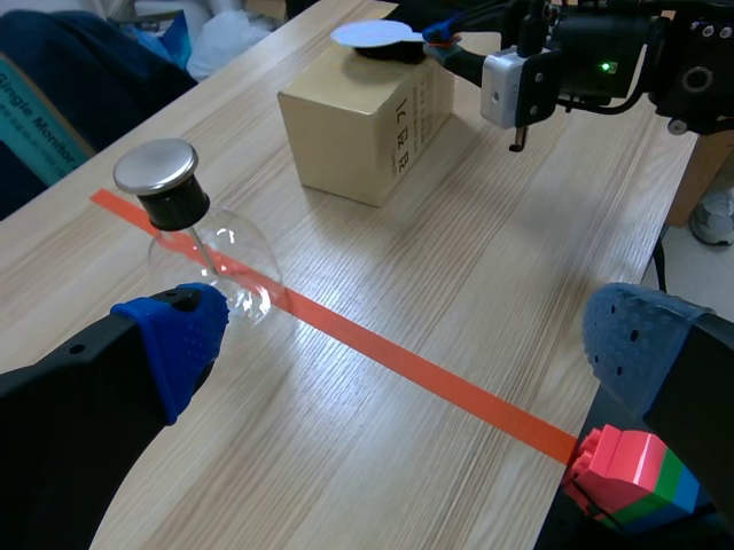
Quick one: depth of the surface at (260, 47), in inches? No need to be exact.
26 inches
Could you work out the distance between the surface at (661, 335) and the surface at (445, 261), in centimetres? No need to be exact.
31 centimetres
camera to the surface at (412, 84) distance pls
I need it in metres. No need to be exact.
0.40 metres
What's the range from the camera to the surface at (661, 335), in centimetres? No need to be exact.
8 centimetres
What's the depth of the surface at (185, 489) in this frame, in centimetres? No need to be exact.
30 centimetres
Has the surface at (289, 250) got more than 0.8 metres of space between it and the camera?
no
